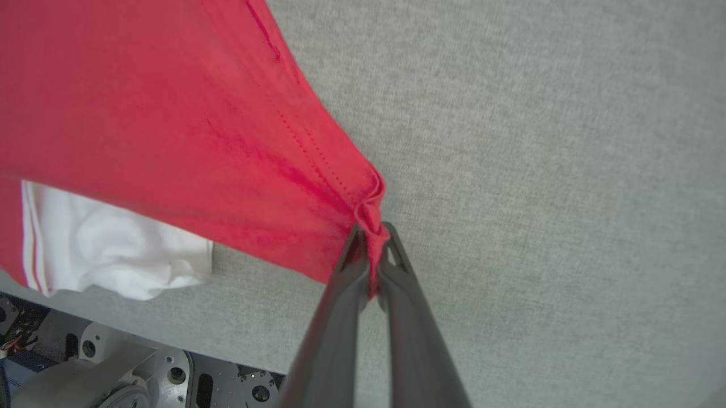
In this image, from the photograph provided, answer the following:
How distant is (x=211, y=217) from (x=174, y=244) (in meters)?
0.03

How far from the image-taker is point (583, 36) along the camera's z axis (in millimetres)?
124

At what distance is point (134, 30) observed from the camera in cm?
12.1

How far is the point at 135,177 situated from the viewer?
0.439 feet

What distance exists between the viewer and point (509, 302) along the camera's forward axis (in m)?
0.15

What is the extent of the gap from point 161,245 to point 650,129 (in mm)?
250

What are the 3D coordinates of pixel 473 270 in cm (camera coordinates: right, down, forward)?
(5.8, 3.4, 14.2)

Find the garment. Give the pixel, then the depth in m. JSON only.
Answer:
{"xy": [215, 141], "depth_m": 0.130}

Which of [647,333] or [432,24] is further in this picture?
[647,333]

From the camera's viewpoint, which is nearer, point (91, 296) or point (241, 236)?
point (241, 236)

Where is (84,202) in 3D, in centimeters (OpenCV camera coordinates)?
(-14.1, 0.0, 13.7)

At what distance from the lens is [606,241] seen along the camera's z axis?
141 mm

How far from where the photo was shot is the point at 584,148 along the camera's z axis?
13.2cm

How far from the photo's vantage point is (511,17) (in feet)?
0.40

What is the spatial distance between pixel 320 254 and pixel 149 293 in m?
0.08

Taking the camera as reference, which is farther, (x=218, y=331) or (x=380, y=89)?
(x=218, y=331)

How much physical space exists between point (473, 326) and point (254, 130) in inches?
5.97

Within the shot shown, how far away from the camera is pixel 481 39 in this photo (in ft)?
0.40
